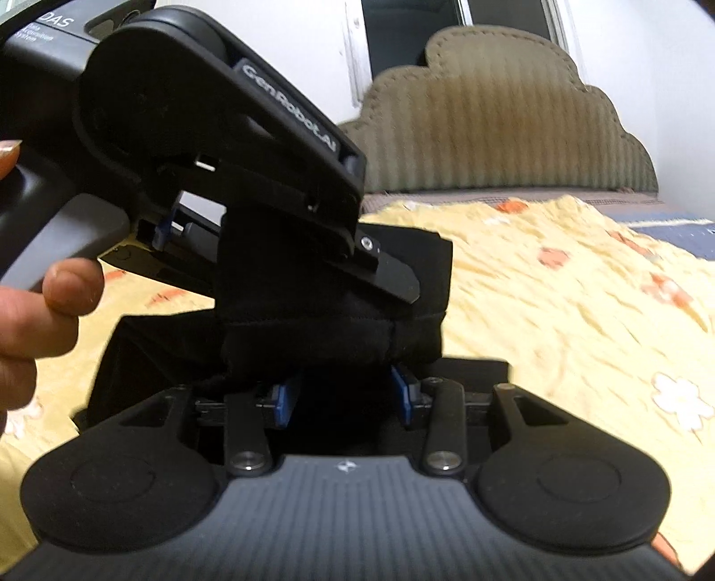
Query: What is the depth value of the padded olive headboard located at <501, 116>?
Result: approx. 123.8 cm
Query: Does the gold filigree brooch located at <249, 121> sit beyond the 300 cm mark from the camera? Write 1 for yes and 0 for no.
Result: I can't find the gold filigree brooch in this picture.
